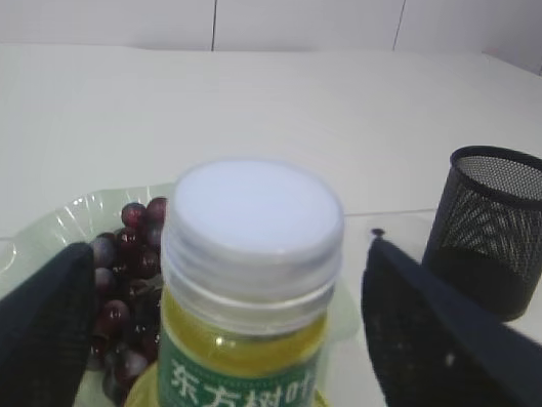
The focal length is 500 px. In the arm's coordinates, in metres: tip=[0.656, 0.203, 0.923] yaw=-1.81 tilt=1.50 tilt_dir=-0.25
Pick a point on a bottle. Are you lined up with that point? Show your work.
Bottle: at (252, 233)
Where the gripper would land, going straight down: (228, 277)
Error right in the image ≈ 0.001 m
Error up in the image ≈ -0.014 m, ignoring height (the point only appears above the landing spot because of the viewpoint)
Image right, in the arm's axes = (cos(yaw), sin(yaw)) = (cos(-1.81), sin(-1.81)) = (-0.237, -0.972)
Image up, in the arm's axes = (-sin(yaw), cos(yaw)) = (0.972, -0.237)
Move = error right × image right + error up × image up = 0.001 × (-0.237, -0.972) + (-0.014) × (0.972, -0.237) = (-0.014, 0.002) m
Goal = tip + move = (0.656, 0.203) + (-0.014, 0.002) = (0.642, 0.205) m
Length of the move = √((-0.014)² + 0.002²) = 0.014 m
Lined up (within 0.02 m)? 0.014 < 0.02, so yes
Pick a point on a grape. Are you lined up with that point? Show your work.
Grape: at (133, 212)
Where the gripper would land, going straight down: (228, 277)
Error right in the image ≈ -0.050 m
Error up in the image ≈ 0.192 m
Image right, in the arm's axes = (cos(yaw), sin(yaw)) = (cos(-1.81), sin(-1.81)) = (-0.237, -0.972)
Image up, in the arm's axes = (-sin(yaw), cos(yaw)) = (0.972, -0.237)
Move = error right × image right + error up × image up = -0.050 × (-0.237, -0.972) + 0.192 × (0.972, -0.237) = (0.198, 0.003) m
Goal = tip + move = (0.656, 0.203) + (0.198, 0.003) = (0.854, 0.206) m
Length of the move = √(0.198² + 0.003²) = 0.198 m
Lined up (within 0.02 m)? 0.198 ≥ 0.02, so no
